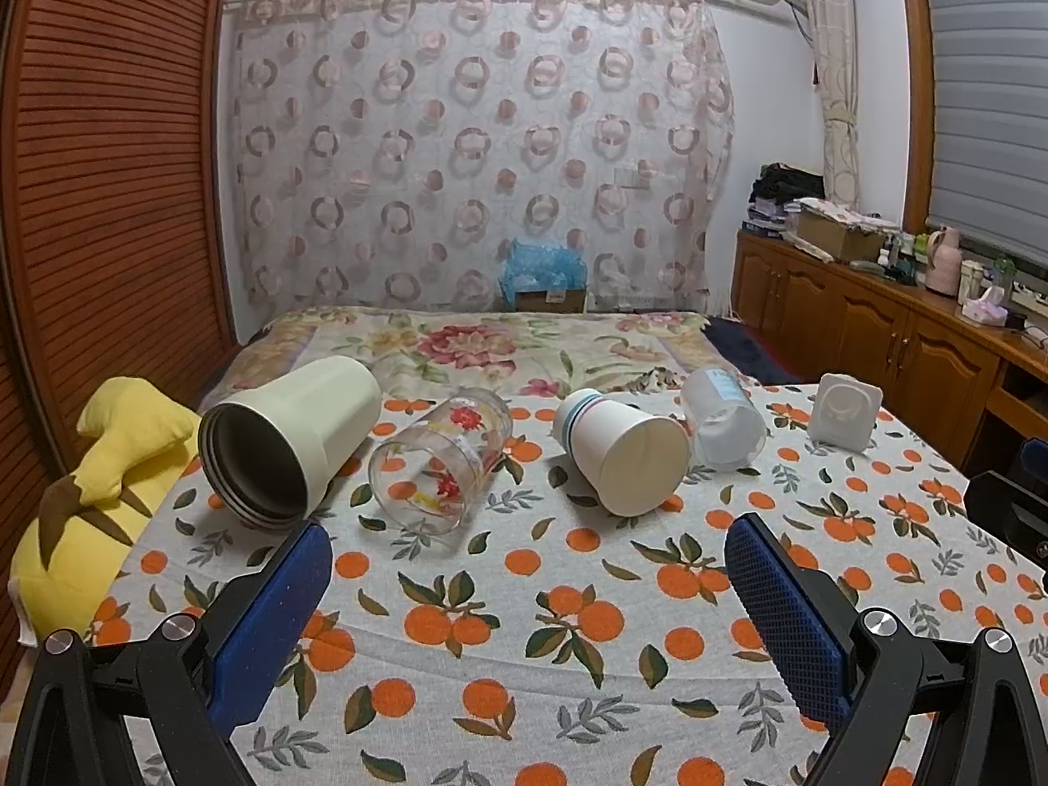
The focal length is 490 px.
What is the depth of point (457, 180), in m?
1.998
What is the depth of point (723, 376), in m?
0.383
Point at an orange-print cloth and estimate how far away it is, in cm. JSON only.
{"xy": [554, 689], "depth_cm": 19.6}
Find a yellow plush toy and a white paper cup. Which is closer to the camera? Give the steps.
Yellow plush toy: at (141, 414), depth ≈ 45.2 cm
White paper cup: at (634, 454), depth ≈ 29.3 cm
Comparison: 29.3 < 45.2
Closer to the camera: white paper cup
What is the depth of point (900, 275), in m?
1.430
